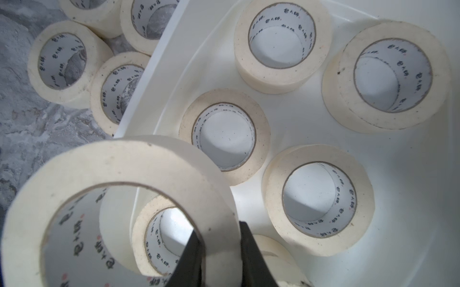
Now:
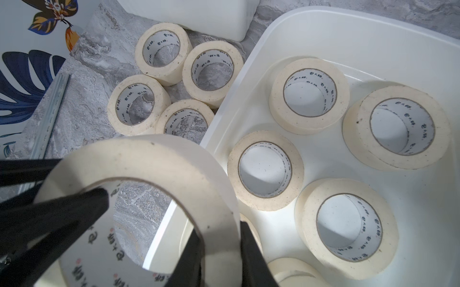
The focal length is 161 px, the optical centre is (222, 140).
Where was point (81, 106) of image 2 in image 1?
[2, 69]
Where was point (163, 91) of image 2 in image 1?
[100, 43]
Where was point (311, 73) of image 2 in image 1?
[286, 11]
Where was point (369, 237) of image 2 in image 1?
[341, 210]
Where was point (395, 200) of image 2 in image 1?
[376, 166]
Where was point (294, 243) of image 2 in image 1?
[259, 219]
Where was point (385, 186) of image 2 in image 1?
[366, 152]
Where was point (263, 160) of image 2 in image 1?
[226, 127]
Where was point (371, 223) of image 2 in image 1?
[345, 194]
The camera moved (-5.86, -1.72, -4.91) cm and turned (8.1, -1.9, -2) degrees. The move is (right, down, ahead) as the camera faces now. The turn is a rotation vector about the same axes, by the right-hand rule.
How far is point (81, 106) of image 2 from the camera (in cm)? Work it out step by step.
Match in image 1: (2, 69)
Lens distortion: small
Corrected for the turn = (2, 69) rotated by (-8.1, 1.9, 2) degrees = (29, 90)
Shift in x = 29 - 81 = -52 px
Pixels from centre = 29 - 222 = -193 px
Depth = (focal length × move right - pixels from centre × move ahead) / shift = (161 × (-5.86) - (-193) × (-4.91)) / (-52) = (-943.46 - 947.63) / (-52) = -1891.09 / (-52) = 36.4 cm
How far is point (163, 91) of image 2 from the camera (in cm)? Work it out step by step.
Match in image 1: (100, 43)
Lens distortion: small, but non-square pixels can throw off triangulation
Estimated depth ≈ 32.7 cm
